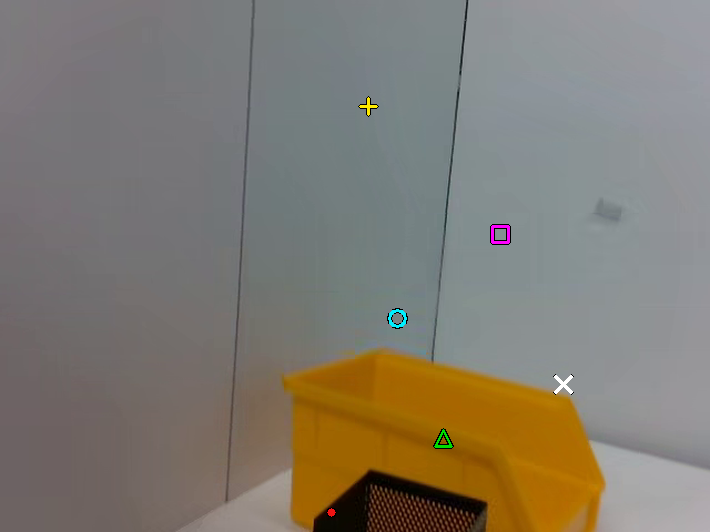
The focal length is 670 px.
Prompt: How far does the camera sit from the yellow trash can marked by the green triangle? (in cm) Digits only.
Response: 45.7

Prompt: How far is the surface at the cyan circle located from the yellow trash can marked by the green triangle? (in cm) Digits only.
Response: 36.5

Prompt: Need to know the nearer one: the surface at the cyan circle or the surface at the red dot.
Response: surface at the red dot

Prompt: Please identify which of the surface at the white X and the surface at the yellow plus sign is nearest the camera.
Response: surface at the yellow plus sign

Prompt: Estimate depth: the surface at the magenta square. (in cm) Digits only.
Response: 86.7

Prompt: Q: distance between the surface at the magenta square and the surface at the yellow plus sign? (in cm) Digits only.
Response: 27.5

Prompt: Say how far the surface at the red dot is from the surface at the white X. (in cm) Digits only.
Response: 55.9

